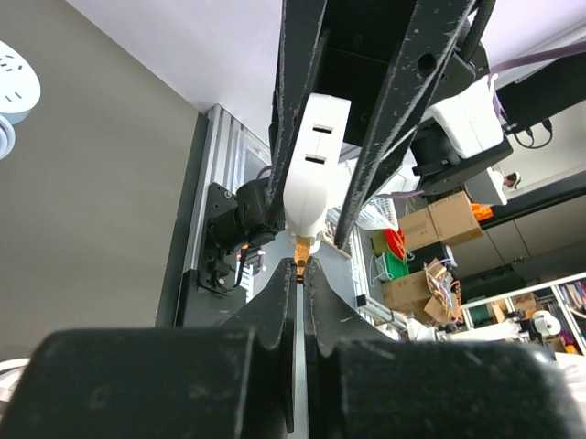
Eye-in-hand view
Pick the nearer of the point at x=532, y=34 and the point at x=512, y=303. The point at x=532, y=34.
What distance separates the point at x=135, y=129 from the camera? 54.4 cm.
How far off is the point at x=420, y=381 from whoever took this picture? 3.1 cm.
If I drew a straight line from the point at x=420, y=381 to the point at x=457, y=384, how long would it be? 0.3 cm.
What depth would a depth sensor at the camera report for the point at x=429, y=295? 298.1 cm.
